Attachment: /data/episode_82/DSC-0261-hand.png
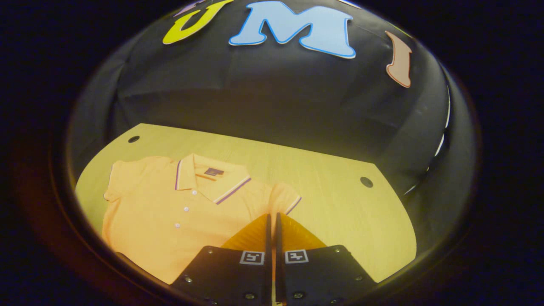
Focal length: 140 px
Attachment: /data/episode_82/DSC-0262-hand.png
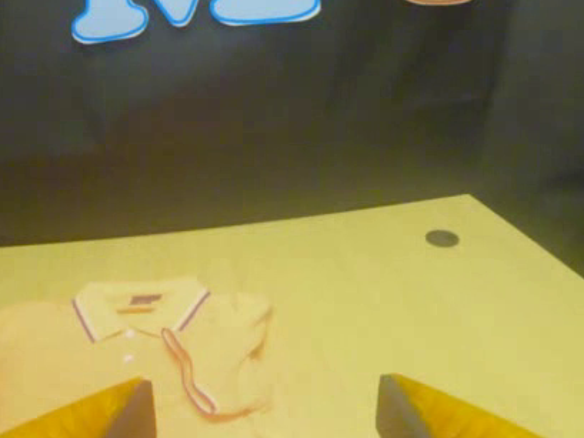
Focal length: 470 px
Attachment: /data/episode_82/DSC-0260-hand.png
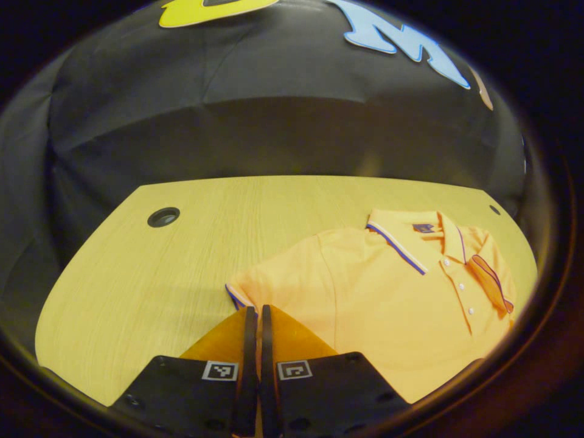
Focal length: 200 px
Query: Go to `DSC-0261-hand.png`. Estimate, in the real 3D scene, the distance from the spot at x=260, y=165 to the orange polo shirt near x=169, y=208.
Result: As the crow flies, the spot at x=260, y=165 to the orange polo shirt near x=169, y=208 is 235 mm.
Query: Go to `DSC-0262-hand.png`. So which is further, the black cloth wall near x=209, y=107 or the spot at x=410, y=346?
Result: Of the black cloth wall near x=209, y=107 and the spot at x=410, y=346, the more distant from the viewpoint is the black cloth wall near x=209, y=107.
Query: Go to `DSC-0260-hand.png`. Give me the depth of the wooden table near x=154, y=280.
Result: The wooden table near x=154, y=280 appears at a camera distance of 158 mm.
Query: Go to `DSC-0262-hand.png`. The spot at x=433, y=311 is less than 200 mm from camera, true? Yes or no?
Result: no
